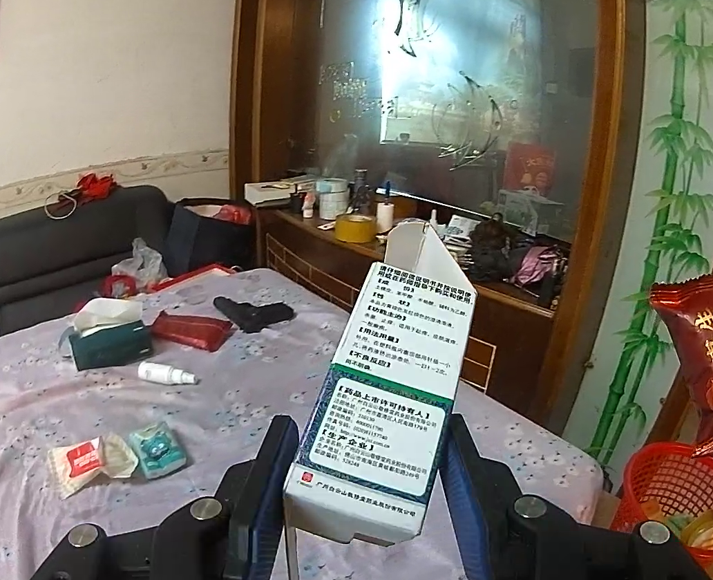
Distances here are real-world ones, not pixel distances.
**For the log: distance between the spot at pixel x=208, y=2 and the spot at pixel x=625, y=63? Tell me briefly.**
Roughly 1.83 m.

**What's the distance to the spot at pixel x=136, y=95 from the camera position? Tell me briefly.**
Close to 1.56 m.

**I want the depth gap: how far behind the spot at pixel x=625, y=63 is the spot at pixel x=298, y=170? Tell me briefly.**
About 1.05 m.

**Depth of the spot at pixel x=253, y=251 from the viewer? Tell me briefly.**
Looks like 1.64 m.

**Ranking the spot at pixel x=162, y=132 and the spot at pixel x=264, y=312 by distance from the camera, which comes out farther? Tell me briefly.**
Probably the spot at pixel x=162, y=132.

